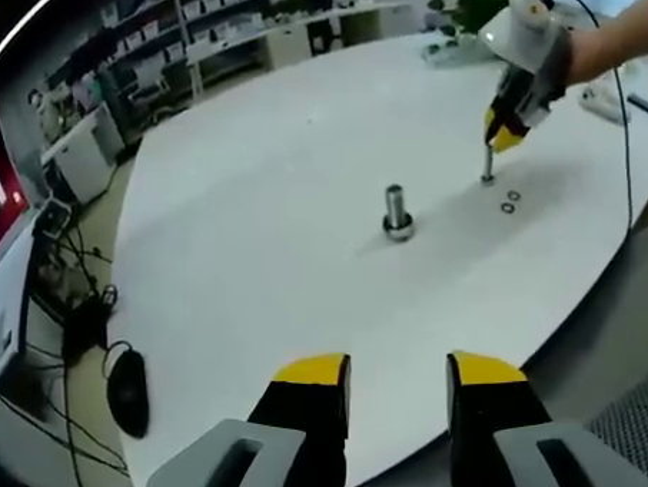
camera to the small stud at pixel (487, 168) distance pls
A) 0.25 metres
B) 0.54 metres
C) 0.37 metres
Answer:
C) 0.37 metres
Under 0.12 metres from the camera, the spot at (627, 310)?
A) No
B) Yes
Answer:
A) No
Can you see whether the spot at (547, 113) or the spot at (195, 168) is farther from the camera?
A) the spot at (547, 113)
B) the spot at (195, 168)
Answer:
B) the spot at (195, 168)
Does the spot at (318, 169) sit beyond the 0.3 metres mark from the camera?
A) Yes
B) No
Answer:
A) Yes
Which lies at a shorter distance from the camera: the spot at (232, 453) or the spot at (621, 294)?
A) the spot at (232, 453)
B) the spot at (621, 294)
Answer:
A) the spot at (232, 453)
